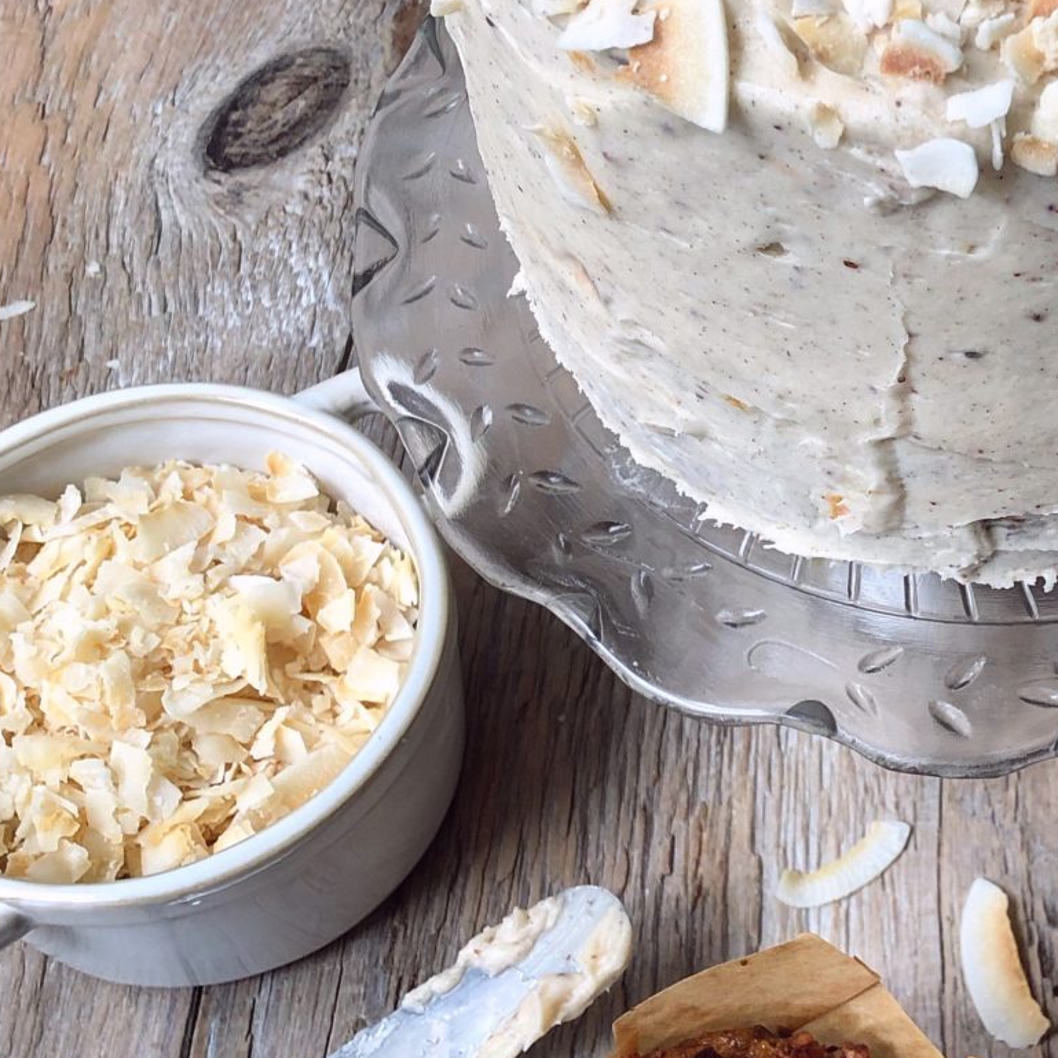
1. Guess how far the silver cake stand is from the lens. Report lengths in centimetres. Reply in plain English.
It's 55.8 cm away.
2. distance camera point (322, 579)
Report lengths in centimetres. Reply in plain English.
About 57.0 cm.
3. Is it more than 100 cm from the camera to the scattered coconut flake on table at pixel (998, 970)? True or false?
false
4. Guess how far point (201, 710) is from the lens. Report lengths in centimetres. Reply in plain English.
Depth: 55.7 cm.
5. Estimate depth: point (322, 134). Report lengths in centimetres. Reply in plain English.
The camera is 67.7 cm from point (322, 134).
